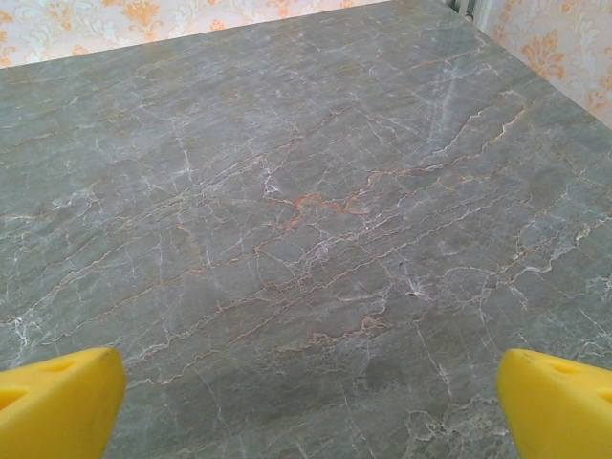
For this image, determine the depth of point x=191, y=76. Answer in centimetres. -> Close to 32.3 cm.
For this image, determine the depth of point x=92, y=44. Answer in centimetres. -> Close to 37.5 cm.
For this image, determine the depth of point x=29, y=433. Answer in centimetres. -> Close to 6.5 cm.
For this image, determine the depth of point x=146, y=157. Answer in centimetres. -> Close to 25.4 cm.
